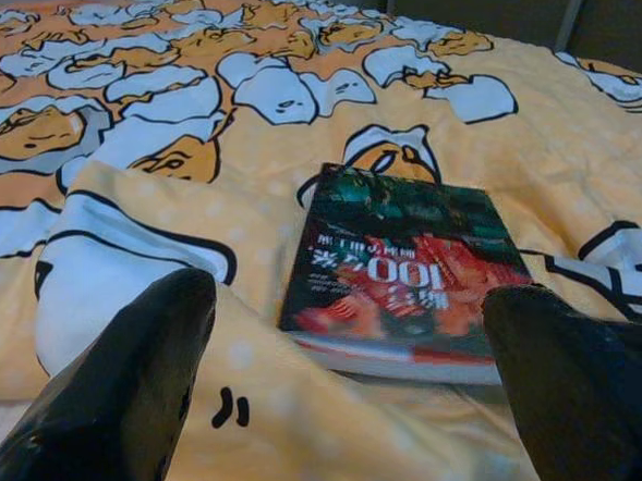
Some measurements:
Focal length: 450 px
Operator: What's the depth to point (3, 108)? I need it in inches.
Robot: Depth: 20.3 inches.
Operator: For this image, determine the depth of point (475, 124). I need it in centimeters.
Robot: It's roughly 45.1 centimeters from the lens.
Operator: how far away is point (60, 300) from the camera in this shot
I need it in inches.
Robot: Point (60, 300) sits about 7.6 inches away.
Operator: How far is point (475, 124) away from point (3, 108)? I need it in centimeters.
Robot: Best guess: 54.1 centimeters.
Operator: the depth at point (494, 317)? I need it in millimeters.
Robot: It's 97 millimeters away.
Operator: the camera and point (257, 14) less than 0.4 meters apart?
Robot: no
